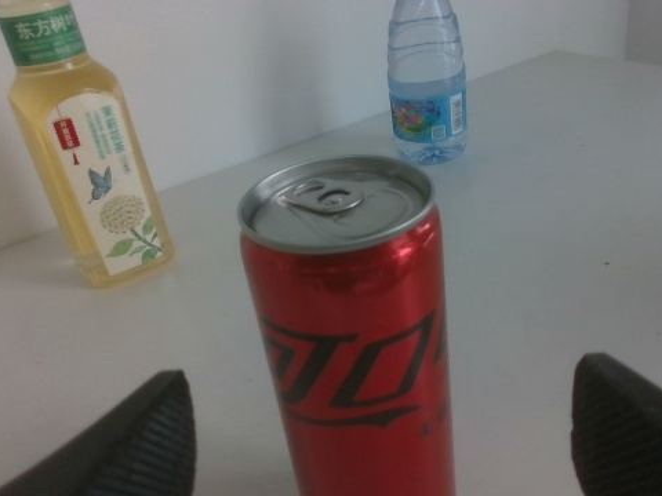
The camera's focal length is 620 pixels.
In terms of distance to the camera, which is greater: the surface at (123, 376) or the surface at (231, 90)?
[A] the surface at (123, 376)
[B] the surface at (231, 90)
B
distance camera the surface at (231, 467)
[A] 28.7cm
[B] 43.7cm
A
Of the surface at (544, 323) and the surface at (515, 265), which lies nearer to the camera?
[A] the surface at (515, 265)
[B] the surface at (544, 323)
B
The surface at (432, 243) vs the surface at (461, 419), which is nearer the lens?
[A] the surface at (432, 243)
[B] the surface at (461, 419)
A
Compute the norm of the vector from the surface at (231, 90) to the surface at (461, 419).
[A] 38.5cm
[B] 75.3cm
A
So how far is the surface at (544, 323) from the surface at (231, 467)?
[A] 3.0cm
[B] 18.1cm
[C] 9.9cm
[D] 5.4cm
B
